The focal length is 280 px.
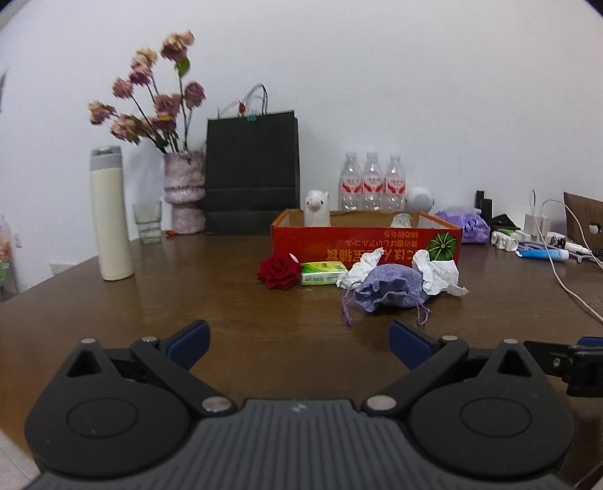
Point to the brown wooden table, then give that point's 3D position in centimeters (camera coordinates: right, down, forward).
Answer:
[188, 294], at (-15.1, 5.7, 35.7)

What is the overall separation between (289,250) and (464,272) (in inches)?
11.83

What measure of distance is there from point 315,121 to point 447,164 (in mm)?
418

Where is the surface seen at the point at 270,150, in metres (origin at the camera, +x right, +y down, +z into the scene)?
(-0.074, -0.256, 0.673)

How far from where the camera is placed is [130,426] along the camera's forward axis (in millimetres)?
44

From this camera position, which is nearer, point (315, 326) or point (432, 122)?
point (315, 326)

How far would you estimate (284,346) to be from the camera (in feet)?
0.812

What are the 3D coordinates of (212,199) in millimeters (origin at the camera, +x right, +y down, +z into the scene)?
(-234, -143, 718)

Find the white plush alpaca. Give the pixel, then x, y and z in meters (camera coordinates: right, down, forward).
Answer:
[316, 208], at (0.031, -0.083, 0.526)

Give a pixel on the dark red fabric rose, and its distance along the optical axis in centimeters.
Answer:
(280, 271), 37.1 centimeters

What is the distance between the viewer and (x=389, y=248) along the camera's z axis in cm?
43.3

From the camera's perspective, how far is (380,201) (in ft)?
2.441

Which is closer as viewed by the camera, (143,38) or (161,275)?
(161,275)

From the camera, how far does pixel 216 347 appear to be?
242 millimetres

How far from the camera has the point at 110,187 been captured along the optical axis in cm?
36.3

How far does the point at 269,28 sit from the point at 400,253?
0.783m

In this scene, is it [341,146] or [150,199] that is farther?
[150,199]

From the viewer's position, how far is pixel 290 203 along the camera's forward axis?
27.51 inches

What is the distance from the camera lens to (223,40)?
689 mm

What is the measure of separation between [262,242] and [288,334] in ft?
1.280
